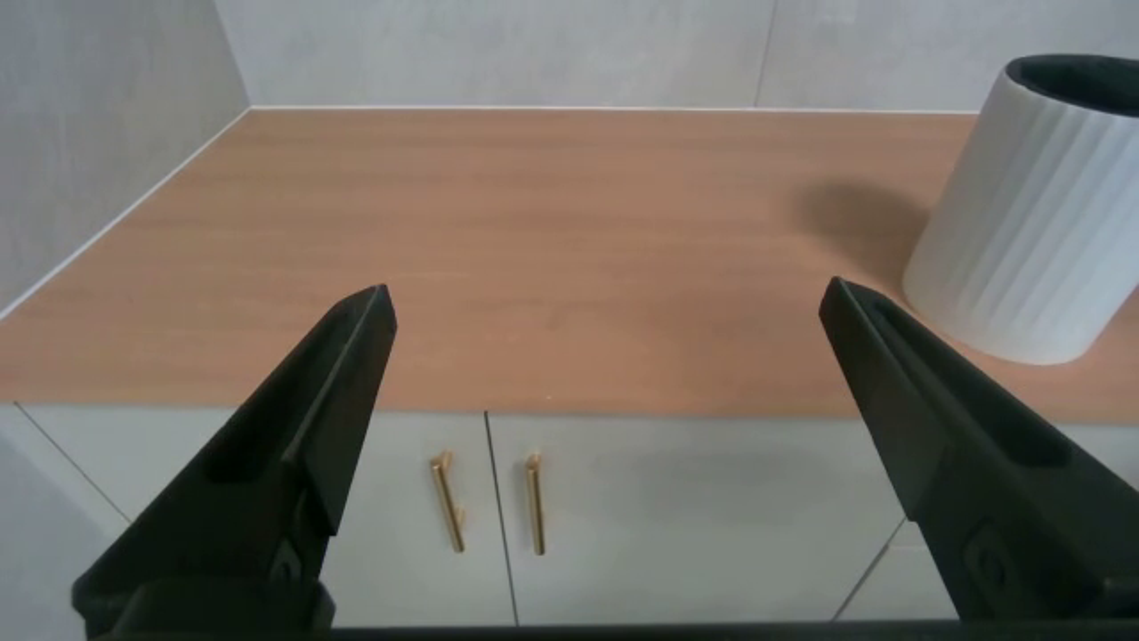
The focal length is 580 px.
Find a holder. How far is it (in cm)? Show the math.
Location: (1043, 203)
Edge pixels: (986, 351), (1125, 58)
Size in the image = sqrt((1125 - 986)^2 + (351 - 58)^2) = 324 px
Actual size: about 23.8 cm
Depth = focal length * actual size / size in the image = 580 * 23.8 / 324 = 42.6 cm
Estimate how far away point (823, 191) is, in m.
0.695
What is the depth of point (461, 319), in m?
0.505
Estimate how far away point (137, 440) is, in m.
0.510
